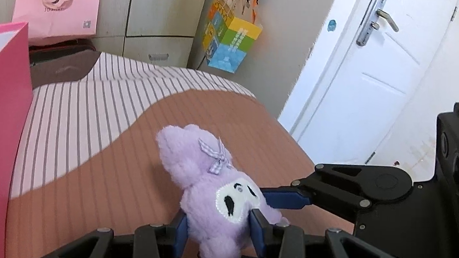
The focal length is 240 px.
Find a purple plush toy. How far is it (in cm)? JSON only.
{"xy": [218, 197], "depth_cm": 14.0}
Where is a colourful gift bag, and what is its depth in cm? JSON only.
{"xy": [229, 35], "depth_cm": 67.8}
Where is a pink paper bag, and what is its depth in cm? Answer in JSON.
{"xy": [59, 3], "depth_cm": 54.0}
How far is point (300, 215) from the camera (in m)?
0.253
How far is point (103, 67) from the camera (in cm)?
39.3
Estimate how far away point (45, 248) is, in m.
0.143
